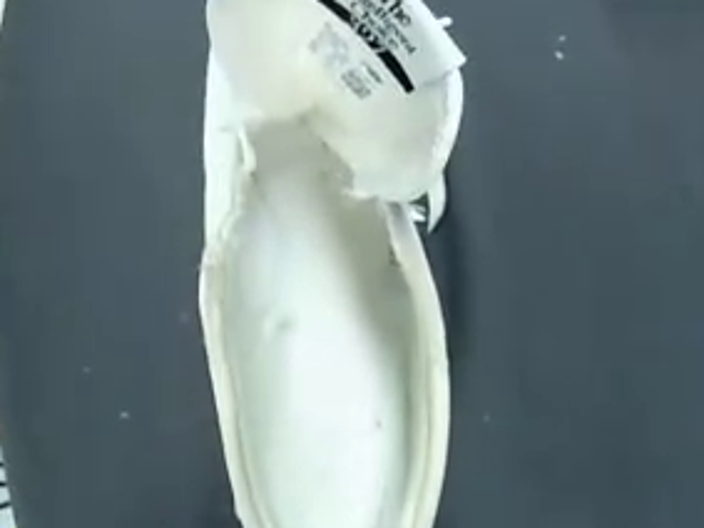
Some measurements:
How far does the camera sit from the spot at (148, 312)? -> 24.7 cm
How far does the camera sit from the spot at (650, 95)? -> 28.7 cm
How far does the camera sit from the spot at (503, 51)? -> 28.4 cm
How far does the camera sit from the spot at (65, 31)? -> 27.8 cm
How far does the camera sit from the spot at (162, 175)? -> 26.0 cm
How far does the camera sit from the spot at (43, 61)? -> 27.3 cm
